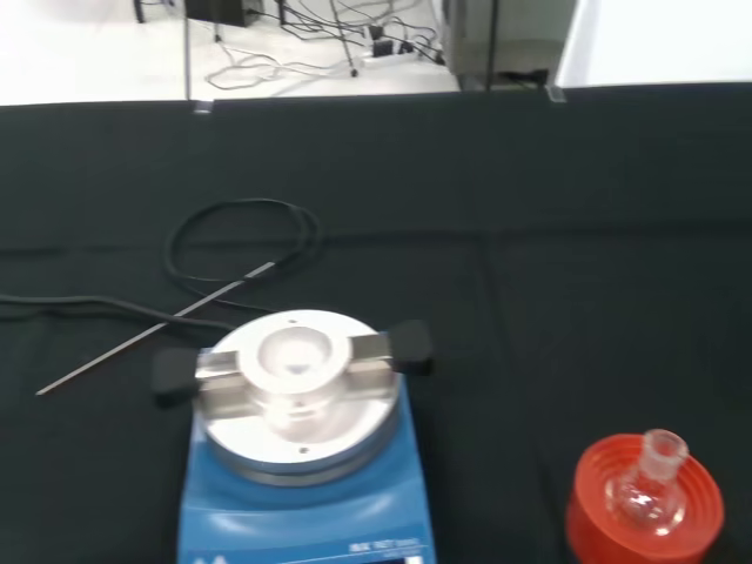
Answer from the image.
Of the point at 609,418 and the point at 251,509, the point at 609,418 is lower.
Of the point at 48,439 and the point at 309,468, the point at 309,468 is higher.
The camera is 48 cm above the work surface.
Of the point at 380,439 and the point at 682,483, the point at 380,439 is higher.
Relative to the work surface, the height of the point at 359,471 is 6 cm.
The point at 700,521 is 4 cm above the work surface.
